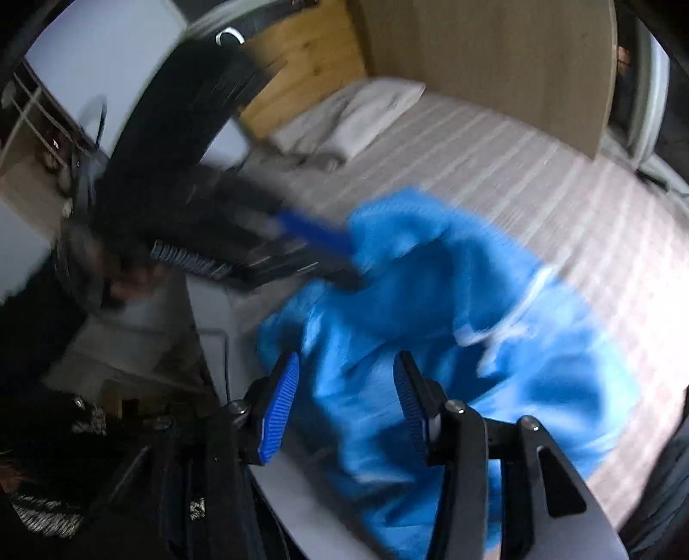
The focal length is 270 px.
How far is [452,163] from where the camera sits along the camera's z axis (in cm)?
31.9

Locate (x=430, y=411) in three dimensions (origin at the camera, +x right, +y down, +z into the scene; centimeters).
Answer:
(2.7, 4.1, 7.7)

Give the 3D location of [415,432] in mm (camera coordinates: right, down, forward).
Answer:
(24, 50, 79)

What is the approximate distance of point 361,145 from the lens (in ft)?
1.317

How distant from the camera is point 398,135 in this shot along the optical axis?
38.6 centimetres

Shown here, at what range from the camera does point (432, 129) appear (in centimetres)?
36.7

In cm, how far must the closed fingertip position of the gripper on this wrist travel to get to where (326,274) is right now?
4.9

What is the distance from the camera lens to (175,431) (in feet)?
0.208

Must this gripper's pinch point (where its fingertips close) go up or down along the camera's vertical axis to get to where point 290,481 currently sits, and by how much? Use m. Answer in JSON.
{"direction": "down", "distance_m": 0.160}

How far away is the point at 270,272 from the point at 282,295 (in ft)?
0.589

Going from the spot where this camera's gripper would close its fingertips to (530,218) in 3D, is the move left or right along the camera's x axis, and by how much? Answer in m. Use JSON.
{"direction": "right", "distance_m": 0.210}

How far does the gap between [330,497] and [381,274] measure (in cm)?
21.2

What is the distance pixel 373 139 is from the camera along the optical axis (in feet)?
1.324

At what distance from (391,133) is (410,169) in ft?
0.367

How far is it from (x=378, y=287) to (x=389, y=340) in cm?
4.0

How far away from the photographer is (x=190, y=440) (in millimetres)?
63

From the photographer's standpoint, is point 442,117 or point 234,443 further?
point 442,117

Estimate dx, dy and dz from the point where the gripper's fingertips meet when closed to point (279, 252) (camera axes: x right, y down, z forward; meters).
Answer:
(-0.035, -0.054, 0.003)

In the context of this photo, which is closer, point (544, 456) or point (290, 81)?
point (544, 456)

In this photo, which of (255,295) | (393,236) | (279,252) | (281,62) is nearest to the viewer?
(279,252)

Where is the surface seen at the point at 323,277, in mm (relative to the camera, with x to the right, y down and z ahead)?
(-13, -5, 149)

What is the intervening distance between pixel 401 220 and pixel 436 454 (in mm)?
150

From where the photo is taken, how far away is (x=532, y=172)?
267mm

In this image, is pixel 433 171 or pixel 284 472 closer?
pixel 284 472

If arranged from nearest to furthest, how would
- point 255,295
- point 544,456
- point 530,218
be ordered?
point 544,456 → point 530,218 → point 255,295

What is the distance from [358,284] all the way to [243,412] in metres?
0.101

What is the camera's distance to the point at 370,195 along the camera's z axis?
1.114 ft
